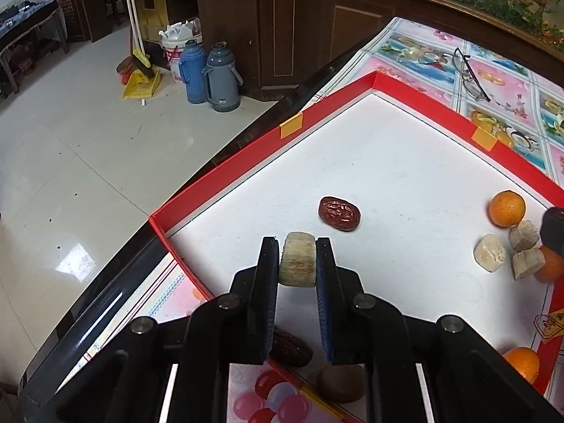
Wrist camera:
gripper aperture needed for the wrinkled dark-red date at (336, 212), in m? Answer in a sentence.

For the wrinkled dark-red date at (336, 212), the width is 0.018m.

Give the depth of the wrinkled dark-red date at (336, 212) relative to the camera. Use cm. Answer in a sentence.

In this image, the depth of the wrinkled dark-red date at (336, 212) is roughly 17.3cm.

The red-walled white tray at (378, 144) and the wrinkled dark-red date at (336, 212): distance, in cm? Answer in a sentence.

The real-world distance between the red-walled white tray at (378, 144) and the wrinkled dark-red date at (336, 212) is approximately 9.5cm.

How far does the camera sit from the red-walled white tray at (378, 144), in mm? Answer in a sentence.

From the viewpoint of this photo, the red-walled white tray at (378, 144) is 241mm away.

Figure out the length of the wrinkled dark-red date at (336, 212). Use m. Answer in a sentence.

A ruler laid along the wrinkled dark-red date at (336, 212) would read about 0.027m.

